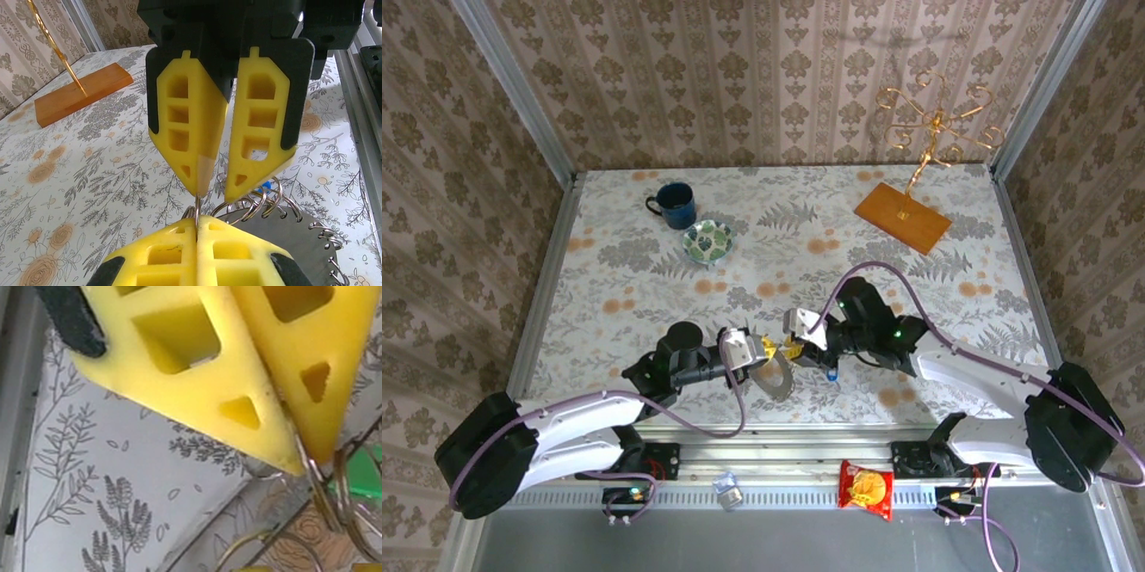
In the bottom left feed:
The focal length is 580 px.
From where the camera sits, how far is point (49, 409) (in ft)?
0.867

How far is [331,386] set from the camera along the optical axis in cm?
8.7

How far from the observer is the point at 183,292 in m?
0.083

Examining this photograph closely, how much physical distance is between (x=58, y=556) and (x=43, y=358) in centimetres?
9.0

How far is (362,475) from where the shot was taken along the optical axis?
0.228 metres

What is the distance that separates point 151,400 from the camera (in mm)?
89

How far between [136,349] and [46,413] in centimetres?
18.5

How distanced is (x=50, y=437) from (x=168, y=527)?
6.5 centimetres

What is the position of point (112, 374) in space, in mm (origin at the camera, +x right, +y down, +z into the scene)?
(-11, -8, 88)

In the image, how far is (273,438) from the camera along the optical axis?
8.8 centimetres

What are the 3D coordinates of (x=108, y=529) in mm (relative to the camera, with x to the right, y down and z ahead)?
(-30, 38, 237)

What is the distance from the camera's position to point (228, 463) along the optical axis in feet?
0.789

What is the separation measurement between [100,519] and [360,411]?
11.4 cm

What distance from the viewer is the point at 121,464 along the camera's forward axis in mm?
248

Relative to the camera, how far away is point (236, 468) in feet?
0.785

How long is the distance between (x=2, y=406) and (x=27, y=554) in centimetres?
7.4

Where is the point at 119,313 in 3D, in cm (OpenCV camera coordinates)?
(-1.0, -1.7, 8.5)

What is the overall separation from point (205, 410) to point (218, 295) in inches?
0.69
